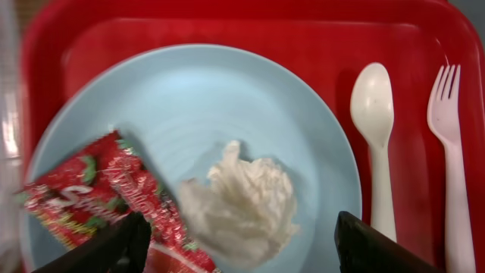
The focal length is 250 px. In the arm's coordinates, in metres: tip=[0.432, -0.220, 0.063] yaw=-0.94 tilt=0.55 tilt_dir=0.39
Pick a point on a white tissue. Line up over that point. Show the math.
White tissue: pixel (238, 212)
Spot straight below the gripper: (227, 198)
Offset right in the image ≈ 0.008 m
Offset up in the image ≈ -0.008 m
Image right, in the arm's axes = (cos(yaw), sin(yaw)) = (cos(-0.94), sin(-0.94)) = (0.590, -0.808)
Image up, in the arm's axes = (-sin(yaw), cos(yaw)) = (0.808, 0.590)
Move = offset right × image right + offset up × image up = 0.008 × (0.590, -0.808) + (-0.008) × (0.808, 0.590) = (-0.002, -0.011) m
New position = tip + move = (0.432, -0.220) + (-0.002, -0.011) = (0.430, -0.231) m
Distance to move = √((-0.002)² + (-0.011)²) = 0.011 m
Lined up already (within 0.02 m)? 0.011 < 0.02, so yes
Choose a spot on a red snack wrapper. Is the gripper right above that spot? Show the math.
Red snack wrapper: pixel (71, 198)
Spot straight below the gripper: (227, 198)
Offset right in the image ≈ -0.081 m
Offset up in the image ≈ 0.004 m
Image right, in the arm's axes = (cos(yaw), sin(yaw)) = (cos(-0.94), sin(-0.94)) = (0.590, -0.808)
Image up, in the arm's axes = (-sin(yaw), cos(yaw)) = (0.808, 0.590)
Move = offset right × image right + offset up × image up = -0.081 × (0.590, -0.808) + 0.004 × (0.808, 0.590) = (-0.045, 0.068) m
New position = tip + move = (0.432, -0.220) + (-0.045, 0.068) = (0.387, -0.152) m
Distance to move = √((-0.045)² + 0.068²) = 0.082 m
Lined up (within 0.02 m)? 0.082 ≥ 0.02, so no
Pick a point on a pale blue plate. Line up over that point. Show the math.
Pale blue plate: pixel (191, 97)
Spot straight below the gripper: (227, 198)
Offset right in the image ≈ -0.023 m
Offset up in the image ≈ 0.063 m
Image right, in the arm's axes = (cos(yaw), sin(yaw)) = (cos(-0.94), sin(-0.94)) = (0.590, -0.808)
Image up, in the arm's axes = (-sin(yaw), cos(yaw)) = (0.808, 0.590)
Move = offset right × image right + offset up × image up = -0.023 × (0.590, -0.808) + 0.063 × (0.808, 0.590) = (0.037, 0.056) m
New position = tip + move = (0.432, -0.220) + (0.037, 0.056) = (0.469, -0.164) m
Distance to move = √(0.037² + 0.056²) = 0.067 m
Lined up already (within 0.02 m)? 0.067 ≥ 0.02, so no
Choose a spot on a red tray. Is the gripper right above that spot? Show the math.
Red tray: pixel (322, 36)
Spot straight below the gripper: (227, 198)
Offset right in the image ≈ 0.066 m
Offset up in the image ≈ 0.113 m
Image right, in the arm's axes = (cos(yaw), sin(yaw)) = (cos(-0.94), sin(-0.94)) = (0.590, -0.808)
Image up, in the arm's axes = (-sin(yaw), cos(yaw)) = (0.808, 0.590)
Move = offset right × image right + offset up × image up = 0.066 × (0.590, -0.808) + 0.113 × (0.808, 0.590) = (0.130, 0.013) m
New position = tip + move = (0.432, -0.220) + (0.130, 0.013) = (0.562, -0.207) m
Distance to move = √(0.130² + 0.013²) = 0.131 m
Lined up (within 0.02 m)? 0.131 ≥ 0.02, so no
